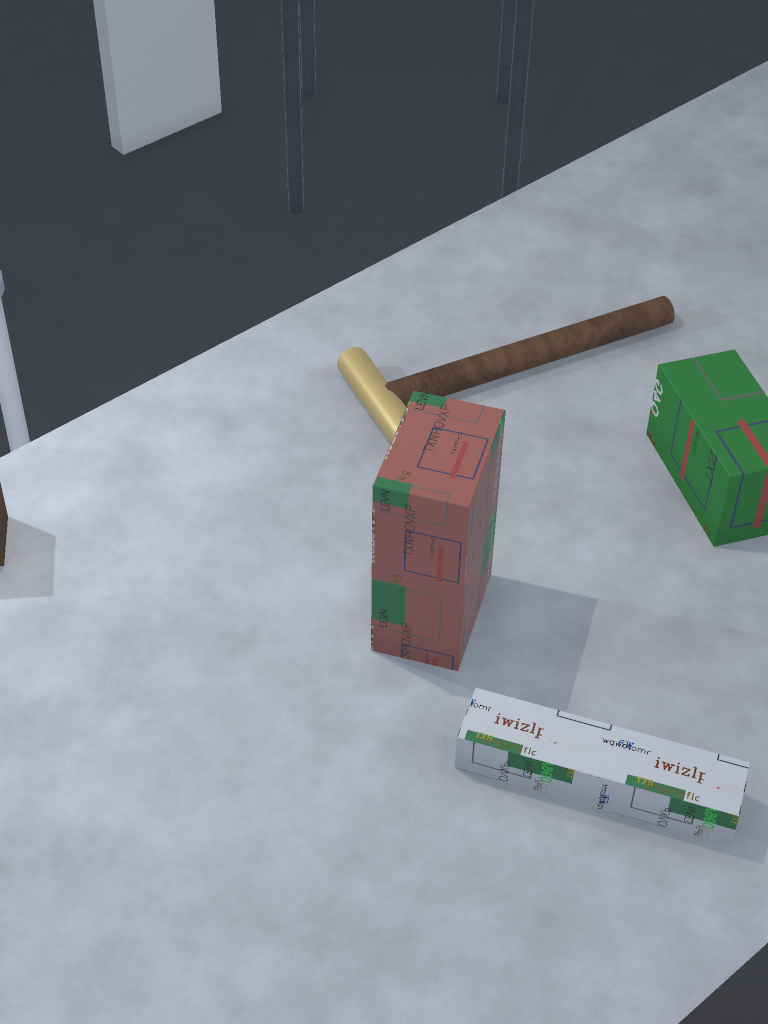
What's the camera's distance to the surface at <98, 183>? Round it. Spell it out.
two hundred ninety-six centimetres
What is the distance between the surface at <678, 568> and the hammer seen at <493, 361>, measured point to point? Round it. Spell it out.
twenty-four centimetres
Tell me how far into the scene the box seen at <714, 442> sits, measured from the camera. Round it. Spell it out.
one hundred eighteen centimetres
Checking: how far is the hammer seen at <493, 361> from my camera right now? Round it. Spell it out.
one hundred thirty-two centimetres
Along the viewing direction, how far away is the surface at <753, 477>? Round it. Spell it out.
one hundred seventeen centimetres
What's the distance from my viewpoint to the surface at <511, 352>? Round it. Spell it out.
one hundred thirty-three centimetres
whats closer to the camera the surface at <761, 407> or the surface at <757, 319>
the surface at <761, 407>
